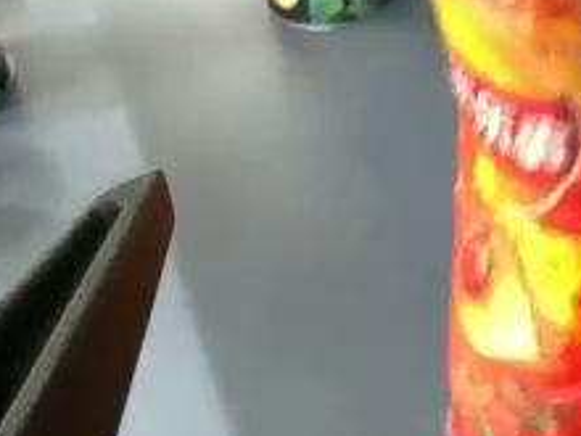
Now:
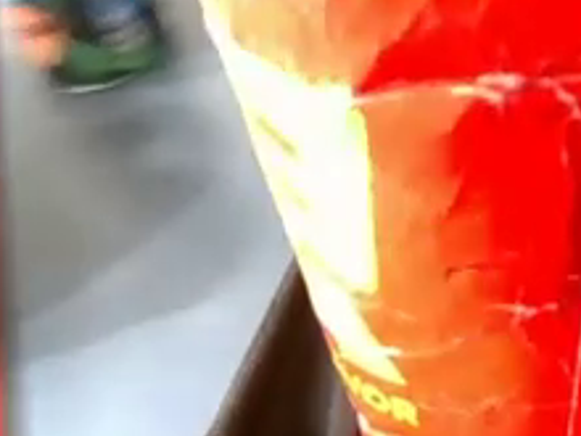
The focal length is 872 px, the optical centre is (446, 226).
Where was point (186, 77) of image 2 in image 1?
[31, 121]
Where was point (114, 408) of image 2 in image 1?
out of view
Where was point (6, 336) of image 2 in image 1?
out of view
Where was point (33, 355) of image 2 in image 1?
out of view
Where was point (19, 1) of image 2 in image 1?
out of view
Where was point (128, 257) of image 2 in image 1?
out of view
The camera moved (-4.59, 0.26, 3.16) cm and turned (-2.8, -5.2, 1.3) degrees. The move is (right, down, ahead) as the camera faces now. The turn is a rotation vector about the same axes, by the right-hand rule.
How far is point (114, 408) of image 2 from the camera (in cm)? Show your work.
Same point in image 1: out of view, so can't triangulate
Depth by eye: about 29.4 cm
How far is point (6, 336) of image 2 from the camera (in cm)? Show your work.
Same point in image 1: out of view, so can't triangulate
Depth by eye: about 31.4 cm
